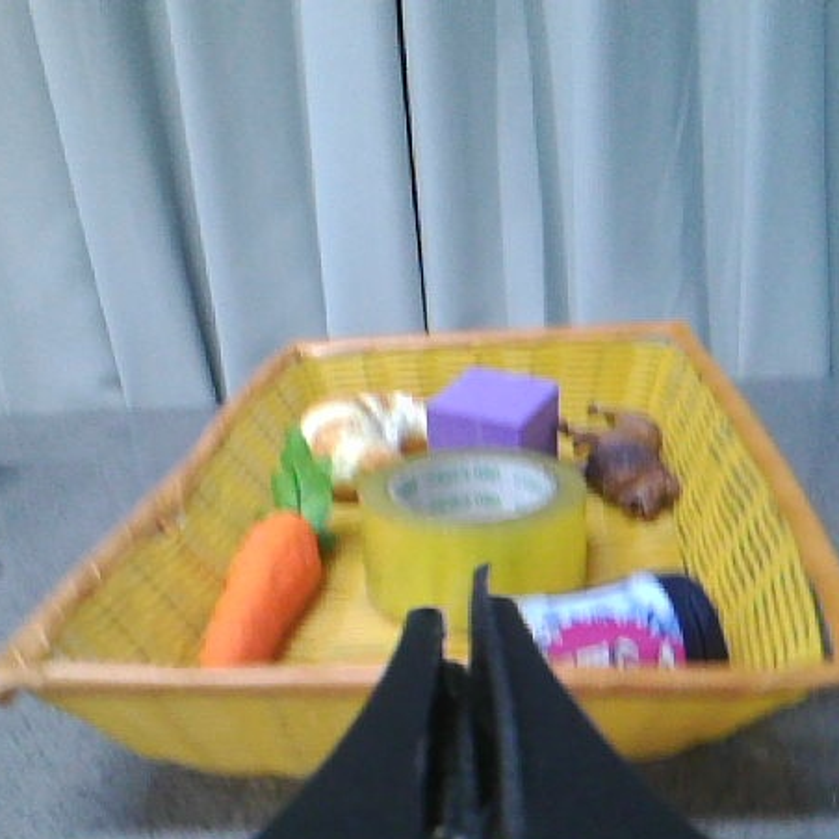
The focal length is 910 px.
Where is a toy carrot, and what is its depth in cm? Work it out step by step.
Location: (277, 570)
Edge pixels: (241, 544), (320, 581)
Size in pixels = √((320 - 241)² + (581 - 544)²) = 87 px
Real size ≈ 4.2 cm
Distance = focal length × real size / size in pixels = 910 × 4.2 / 87 = 43.9 cm
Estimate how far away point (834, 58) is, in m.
0.687
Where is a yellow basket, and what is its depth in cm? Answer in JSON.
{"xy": [149, 585], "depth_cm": 39.4}
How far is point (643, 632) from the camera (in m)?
0.324
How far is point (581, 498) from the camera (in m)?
0.423
